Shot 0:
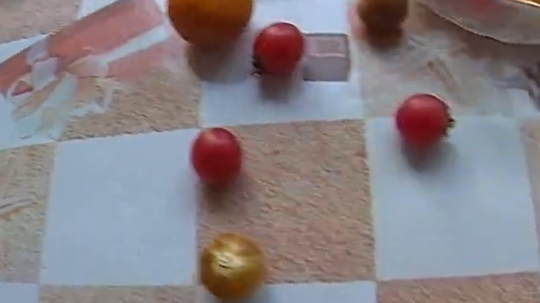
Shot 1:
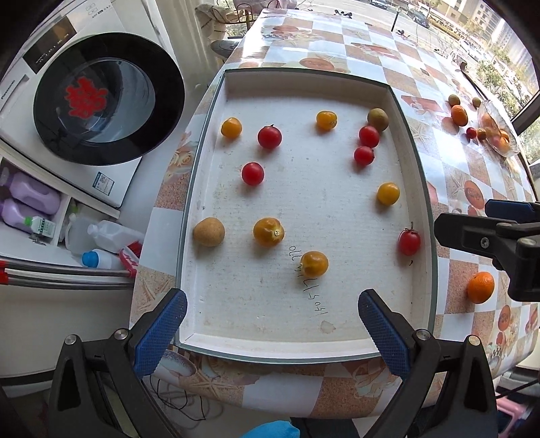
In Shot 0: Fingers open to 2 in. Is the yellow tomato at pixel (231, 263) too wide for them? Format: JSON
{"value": false}
